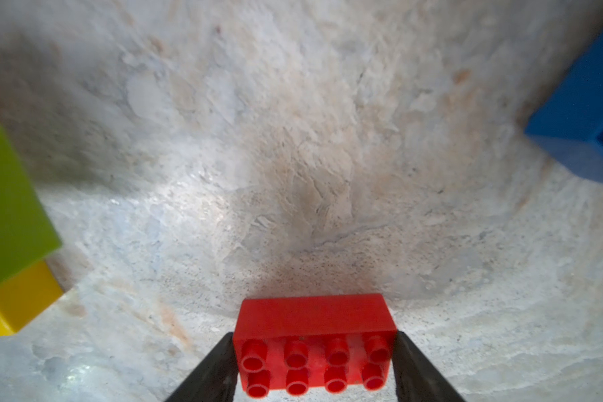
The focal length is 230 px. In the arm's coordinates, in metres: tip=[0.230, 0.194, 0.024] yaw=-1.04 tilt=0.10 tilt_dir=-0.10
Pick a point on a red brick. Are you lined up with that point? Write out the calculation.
Red brick: pixel (313, 333)
Where the gripper would land: (313, 341)
Error right in the image ≈ 0.000 m
Error up in the image ≈ 0.010 m
Image right, in the arm's axes = (cos(yaw), sin(yaw)) = (cos(-1.04), sin(-1.04)) = (0.506, -0.862)
Image up, in the arm's axes = (-sin(yaw), cos(yaw)) = (0.862, 0.506)
Move = error right * image right + error up * image up = 0.000 * (0.506, -0.862) + 0.010 * (0.862, 0.506) = (0.009, 0.005) m
Target = tip + move = (0.230, 0.194) + (0.009, 0.005) = (0.239, 0.199) m
Distance to move = sqrt(0.009^2 + 0.005^2) = 0.010 m
Lined up (within 0.02 m)? 0.010 < 0.02, so yes
